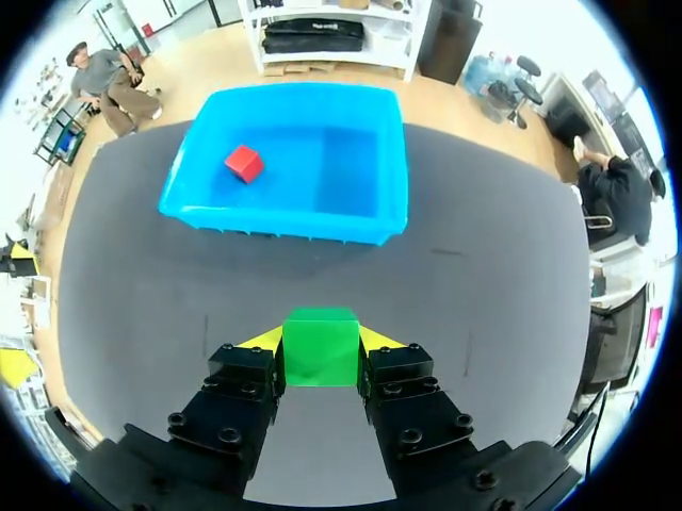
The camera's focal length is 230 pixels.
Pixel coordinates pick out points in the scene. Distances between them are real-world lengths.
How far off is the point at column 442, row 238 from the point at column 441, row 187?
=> approximately 0.067 m
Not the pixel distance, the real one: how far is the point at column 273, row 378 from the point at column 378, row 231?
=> approximately 0.131 m
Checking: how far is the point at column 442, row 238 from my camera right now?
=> approximately 0.235 m
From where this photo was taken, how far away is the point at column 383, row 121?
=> approximately 0.231 m
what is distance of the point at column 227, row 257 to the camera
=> approximately 0.233 m
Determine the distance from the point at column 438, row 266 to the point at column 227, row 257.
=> approximately 0.233 m
